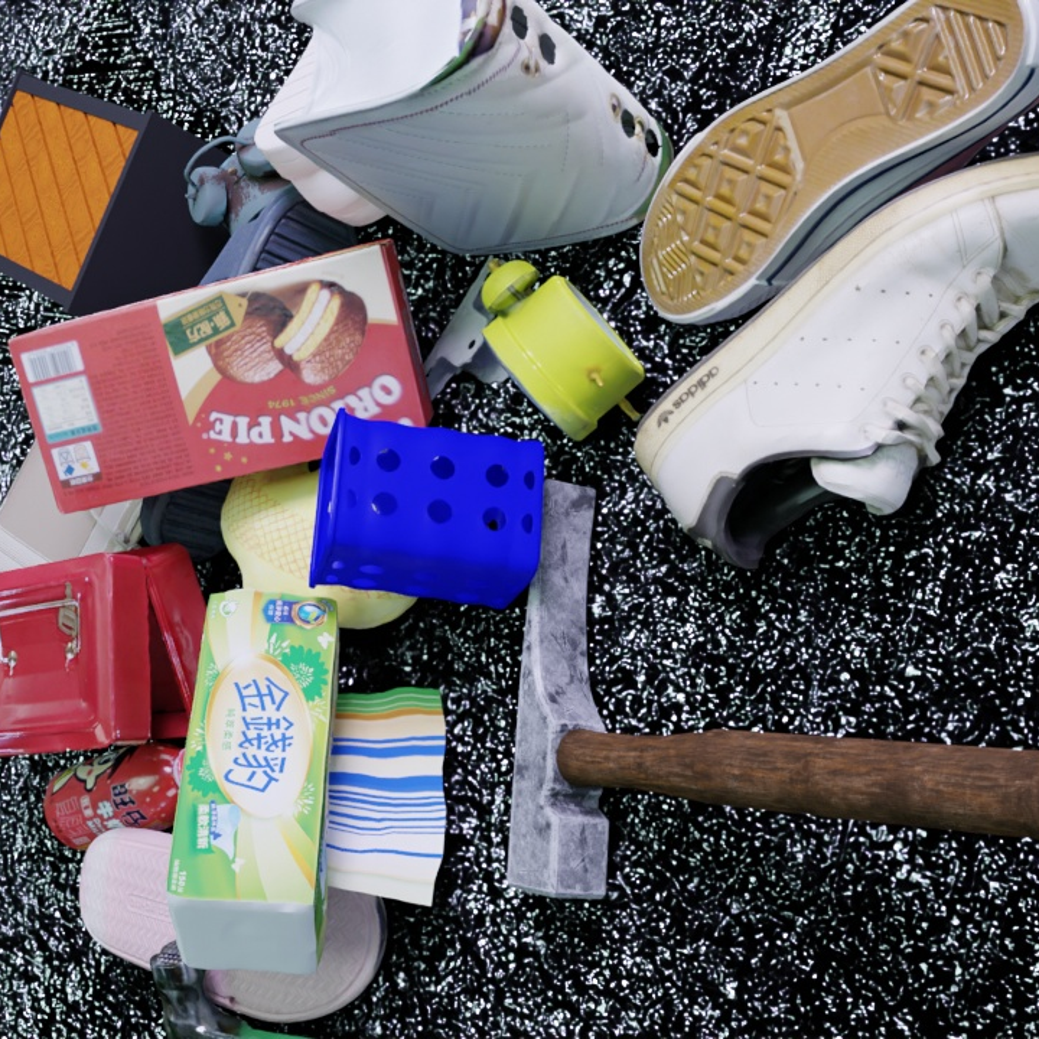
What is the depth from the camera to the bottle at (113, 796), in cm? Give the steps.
Edge pixels: (43, 809), (180, 775)
True size across the line of sight: about 9.4 cm
Size in pixels = sqrt((180 - 43)^2 + (809 - 775)^2) = 141 px
Focal length: about 1320 px
Depth = focal length * true size / size in pixels = 1320 * 9.4 / 141 = 88.0 cm
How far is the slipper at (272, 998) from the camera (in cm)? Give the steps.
Edge pixels: (79, 882), (374, 975)
True size across the line of sight: about 19.2 cm
Size in pixels = sqrt((374 - 79)^2 + (975 - 882)^2) = 309 px
Depth = focal length * true size / size in pixels = 1320 * 19.2 / 309 = 82.0 cm
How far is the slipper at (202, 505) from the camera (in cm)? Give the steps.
Edge pixels: (299, 193), (150, 544)
True size across the line of sight: about 25.6 cm
Size in pixels = sqrt((299 - 150)^2 + (544 - 193)^2) = 381 px
Depth = focal length * true size / size in pixels = 1320 * 25.6 / 381 = 88.7 cm
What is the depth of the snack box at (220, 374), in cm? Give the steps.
Edge pixels: (33, 430), (413, 334)
True size across the line of sight: about 23.6 cm
Size in pixels = sqrt((413 - 33)^2 + (430 - 334)^2) = 392 px
Depth = focal length * true size / size in pixels = 1320 * 23.6 / 392 = 79.5 cm
